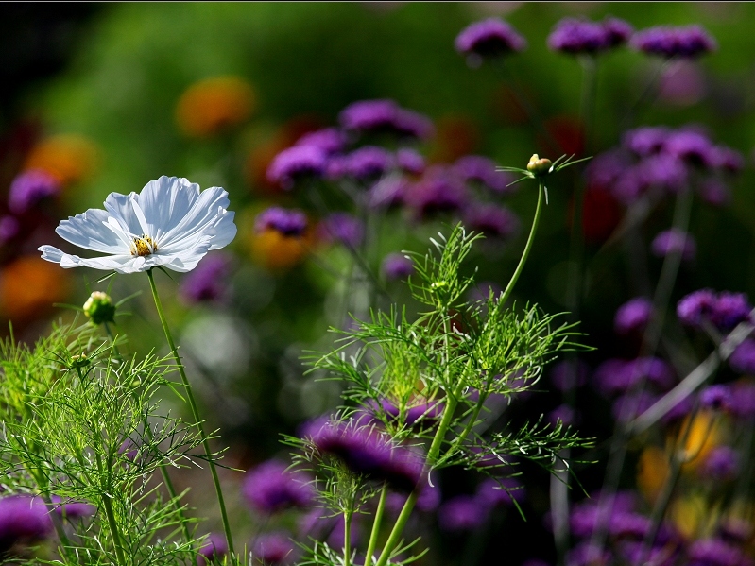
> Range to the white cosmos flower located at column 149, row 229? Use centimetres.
About 44.0 cm
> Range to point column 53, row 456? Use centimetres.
About 47.2 cm
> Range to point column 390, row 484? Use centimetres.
About 45.4 cm
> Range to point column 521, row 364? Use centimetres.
About 45.3 cm
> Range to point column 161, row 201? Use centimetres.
About 44.3 cm
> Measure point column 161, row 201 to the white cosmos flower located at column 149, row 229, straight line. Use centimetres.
About 1.0 cm
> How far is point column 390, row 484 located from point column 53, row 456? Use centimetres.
About 11.9 cm
